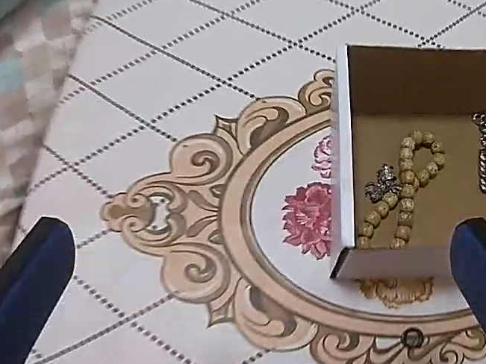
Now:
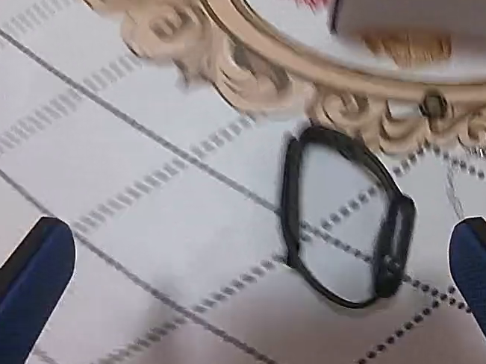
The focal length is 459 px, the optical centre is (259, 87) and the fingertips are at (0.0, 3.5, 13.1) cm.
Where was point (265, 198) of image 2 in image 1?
out of view
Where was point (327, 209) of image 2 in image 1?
out of view
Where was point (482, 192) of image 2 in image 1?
out of view
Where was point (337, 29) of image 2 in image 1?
[337, 277]
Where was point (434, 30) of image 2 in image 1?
[419, 276]
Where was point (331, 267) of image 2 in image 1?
out of view
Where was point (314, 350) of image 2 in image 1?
out of view
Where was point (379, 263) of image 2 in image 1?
out of view
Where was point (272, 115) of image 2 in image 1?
[281, 349]
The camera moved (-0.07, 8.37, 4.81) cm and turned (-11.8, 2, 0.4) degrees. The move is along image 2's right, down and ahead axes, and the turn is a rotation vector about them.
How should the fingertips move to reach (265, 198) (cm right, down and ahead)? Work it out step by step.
In image 1: out of view, so can't triangulate
Depth by eye ≈ 18.6 cm
Right of the camera = (x − centre x) × depth ÷ focal length = (265 − 259) × 18.6 ÷ 459 = 0.2 cm
Down from the camera = (y − centre y) × depth ÷ focal length = (198 − 87) × 18.6 ÷ 459 = 4.5 cm
Offset = (right, down, depth) − fingertips = (0.2, 4.5, 18.6) − (0.0, 3.5, 13.1) = (0.2, 1.0, 5.5) cm
Between the fingers? no
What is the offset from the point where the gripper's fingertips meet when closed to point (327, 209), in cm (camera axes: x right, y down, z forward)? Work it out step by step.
In image 1: out of view, so can't triangulate
Depth by eye ≈ 18.3 cm
Right of the camera ≈ 2.8 cm
Down from the camera ≈ 5.1 cm
Offset = (right, down, depth) − fingertips = (2.8, 5.1, 18.3) − (0.0, 3.5, 13.1) = (2.8, 1.6, 5.2) cm
Between the fingers? no
